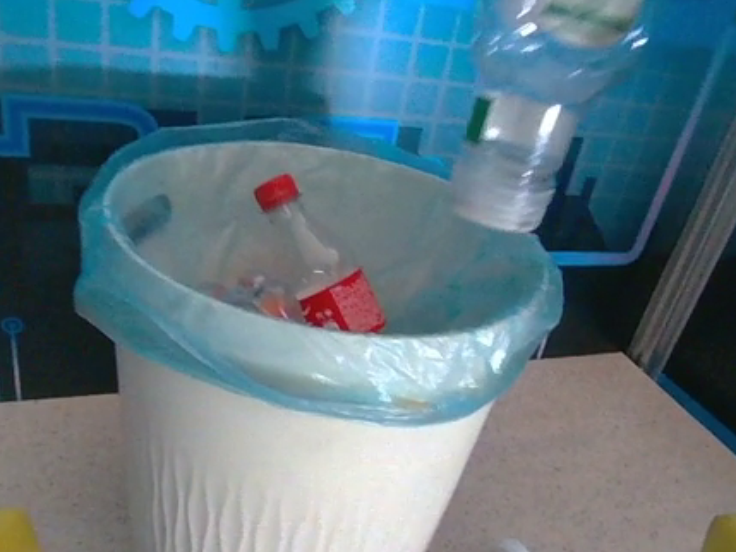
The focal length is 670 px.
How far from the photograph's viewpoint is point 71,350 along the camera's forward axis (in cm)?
62.8

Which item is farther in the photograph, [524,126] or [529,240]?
[529,240]

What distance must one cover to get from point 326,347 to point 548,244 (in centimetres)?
54.7

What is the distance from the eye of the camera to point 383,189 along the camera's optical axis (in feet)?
1.682

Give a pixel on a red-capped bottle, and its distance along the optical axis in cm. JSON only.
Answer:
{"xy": [314, 271], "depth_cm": 47.6}

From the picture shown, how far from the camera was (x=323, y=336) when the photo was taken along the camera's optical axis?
0.942 feet

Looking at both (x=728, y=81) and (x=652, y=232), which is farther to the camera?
(x=652, y=232)

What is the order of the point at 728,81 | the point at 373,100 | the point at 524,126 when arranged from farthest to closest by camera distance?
the point at 728,81 → the point at 373,100 → the point at 524,126

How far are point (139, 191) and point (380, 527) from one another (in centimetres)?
25.2

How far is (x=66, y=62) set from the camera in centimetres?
51.3

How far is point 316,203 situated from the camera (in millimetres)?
520

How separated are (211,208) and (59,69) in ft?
0.548

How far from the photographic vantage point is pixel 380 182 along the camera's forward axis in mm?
513

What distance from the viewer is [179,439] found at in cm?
34.0

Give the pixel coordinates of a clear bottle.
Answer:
[537,48]

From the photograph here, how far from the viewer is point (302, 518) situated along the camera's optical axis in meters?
0.350

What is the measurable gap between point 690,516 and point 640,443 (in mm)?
108

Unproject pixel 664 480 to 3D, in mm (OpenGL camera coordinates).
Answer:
(316, -219, -705)

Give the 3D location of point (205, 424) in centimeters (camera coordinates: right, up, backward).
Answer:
(-7.9, -7.2, -32.2)
